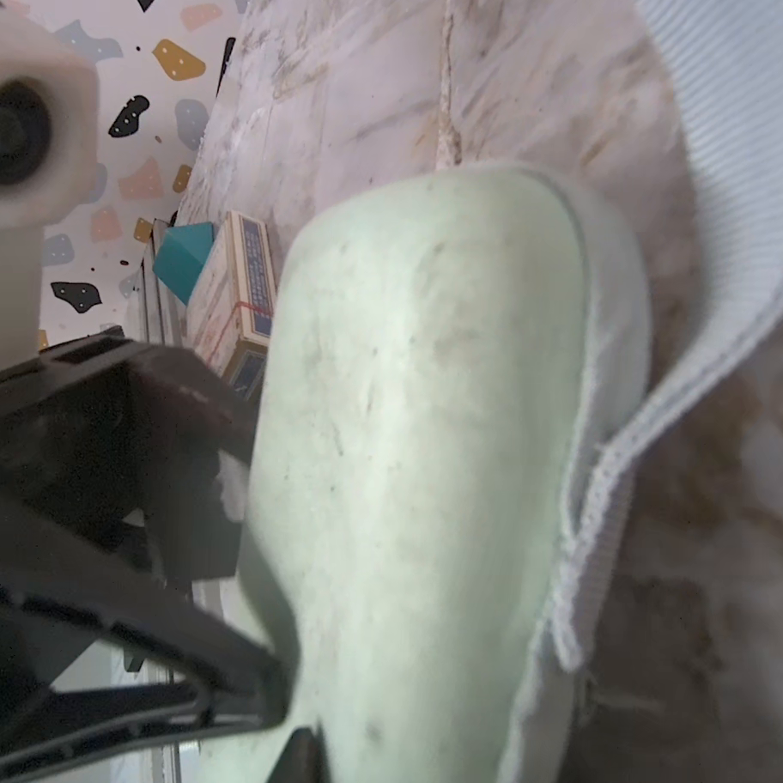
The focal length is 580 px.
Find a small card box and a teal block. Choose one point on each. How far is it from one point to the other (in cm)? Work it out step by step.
Small card box: at (243, 290), depth ≈ 23.5 cm
Teal block: at (181, 260), depth ≈ 34.0 cm
Difference across the image ≈ 7.6 cm
Depth difference = 34.0 - 23.5 = 10.5 cm
Total distance = sqrt(difference across the image^2 + depth difference^2) = sqrt(7.6^2 + 10.5^2) = 13.0 cm
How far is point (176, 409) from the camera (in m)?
0.153
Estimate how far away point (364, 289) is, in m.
0.081
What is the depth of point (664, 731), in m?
0.083
